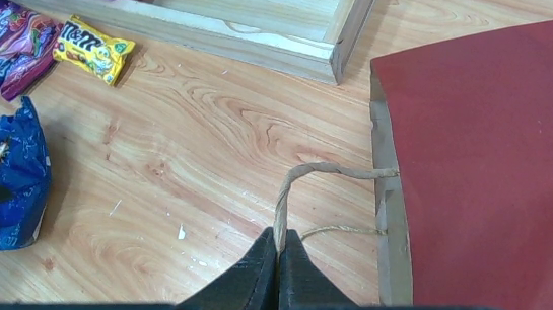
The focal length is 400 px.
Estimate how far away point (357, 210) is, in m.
0.379
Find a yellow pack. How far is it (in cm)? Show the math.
Location: (82, 47)
Endpoints: (83, 68), (100, 32)
Span in the image = √((100 - 83)² + (68 - 32)²) = 40 px
Actual span ≈ 5.0 cm
Distance = focal length · actual span / span in the image = 400 · 5.0 / 40 = 50.0 cm
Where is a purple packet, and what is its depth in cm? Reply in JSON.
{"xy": [17, 37], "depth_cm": 53.4}
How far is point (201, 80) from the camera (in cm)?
46.4
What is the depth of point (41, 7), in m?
0.556
